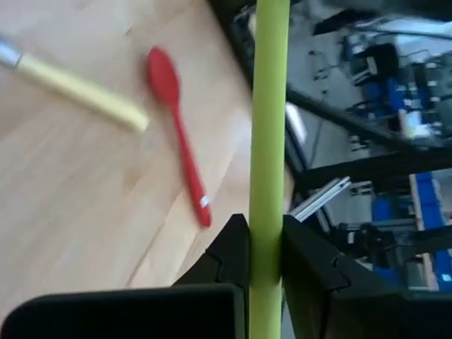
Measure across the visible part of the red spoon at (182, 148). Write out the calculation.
Physical span: about 19.7 cm
Endpoints: (154, 47), (205, 226)
Span in pixels = sqrt((205 - 154)^2 + (226 - 47)^2) = 186 px
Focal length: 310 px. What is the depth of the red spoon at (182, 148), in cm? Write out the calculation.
Distance = focal length * physical span / span in pixels = 310 * 19.7 / 186 = 32.8 cm
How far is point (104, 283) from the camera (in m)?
0.230
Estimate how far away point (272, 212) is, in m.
0.097
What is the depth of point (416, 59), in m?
4.023
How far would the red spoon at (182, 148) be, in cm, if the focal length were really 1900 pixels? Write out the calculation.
Distance = focal length * physical span / span in pixels = 1900 * 19.7 / 186 = 201.2 cm
